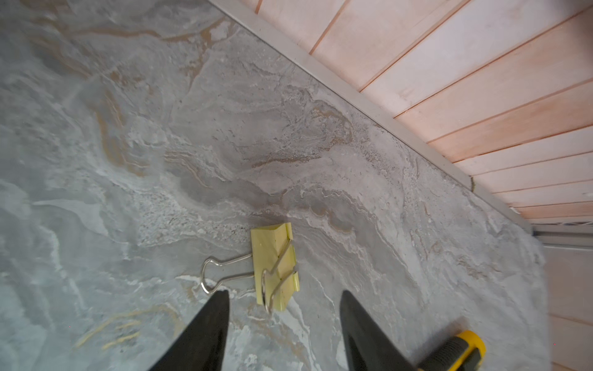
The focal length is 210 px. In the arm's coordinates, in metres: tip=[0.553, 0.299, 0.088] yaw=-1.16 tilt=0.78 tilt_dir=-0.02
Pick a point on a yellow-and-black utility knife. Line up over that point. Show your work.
Yellow-and-black utility knife: at (462, 350)
Where the gripper would land: (254, 277)
Offset right in the image ≈ 0.233 m
Offset up in the image ≈ -0.081 m
Image right, in the arm's axes = (cos(yaw), sin(yaw)) = (cos(-1.16), sin(-1.16)) = (0.399, -0.917)
Image up, in the arm's axes = (-sin(yaw), cos(yaw)) = (0.917, 0.399)
Move = offset right × image right + offset up × image up = 0.233 × (0.399, -0.917) + (-0.081) × (0.917, 0.399) = (0.019, -0.246) m
Goal = tip + move = (0.553, 0.299) + (0.019, -0.246) = (0.572, 0.053) m
Length of the move = √(0.019² + (-0.246)²) = 0.247 m
Lined up before the move (within 0.02 m)? 0.247 ≥ 0.02, so no
